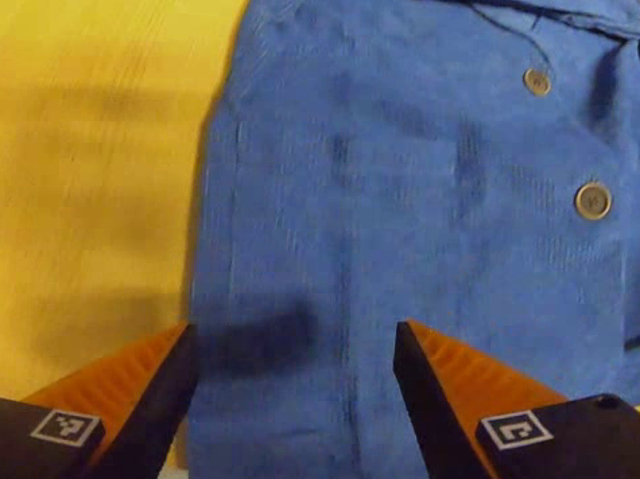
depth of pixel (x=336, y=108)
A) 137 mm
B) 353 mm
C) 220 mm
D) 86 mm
C)
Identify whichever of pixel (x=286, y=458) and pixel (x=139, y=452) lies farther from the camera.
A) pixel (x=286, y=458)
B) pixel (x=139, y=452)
A)
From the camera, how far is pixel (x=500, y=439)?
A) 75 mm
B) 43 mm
A)
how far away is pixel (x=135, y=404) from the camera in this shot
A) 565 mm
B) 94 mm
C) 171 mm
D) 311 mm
B)
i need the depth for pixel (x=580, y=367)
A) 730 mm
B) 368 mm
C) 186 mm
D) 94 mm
C)
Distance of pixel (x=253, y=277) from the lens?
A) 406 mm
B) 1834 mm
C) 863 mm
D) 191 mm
D)
